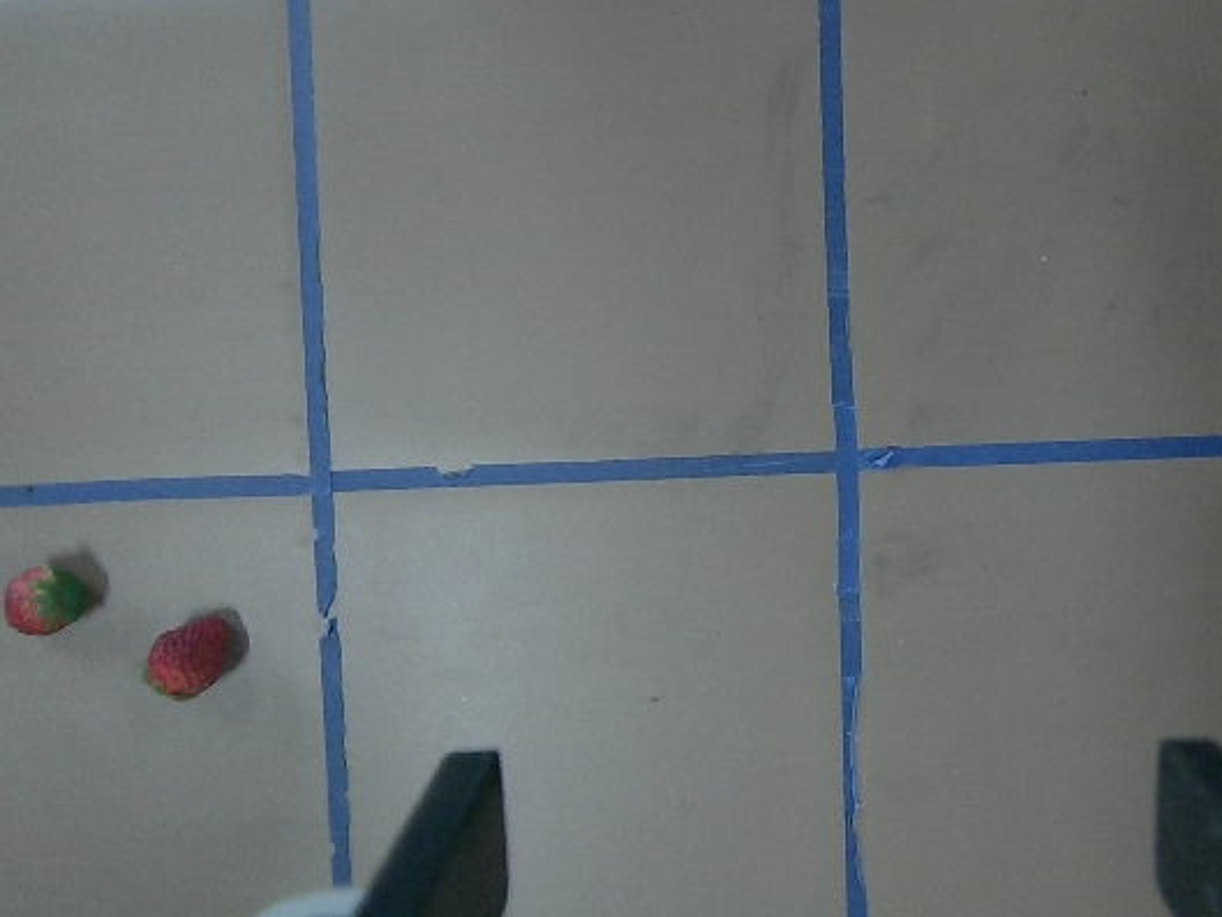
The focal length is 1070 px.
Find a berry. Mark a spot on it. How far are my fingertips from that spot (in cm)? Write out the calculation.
Where the fingertips would meet: pixel (824, 771), depth: about 16.0 cm
Berry: pixel (49, 599), depth: about 47.3 cm
Forward = object depth - fingertip depth = 47.3 - 16.0 = 31.3 cm
Right of the fingertips: about -31.9 cm
Down from the fingertips: about 3.7 cm
Straight-line distance = sqrt(forward^2 + right^2 + down^2) = sqrt(31.3^2 + (-31.9)^2 + 3.7^2) = 44.8 cm
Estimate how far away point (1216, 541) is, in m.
0.50
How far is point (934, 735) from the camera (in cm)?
50.1
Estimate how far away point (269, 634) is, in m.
0.50
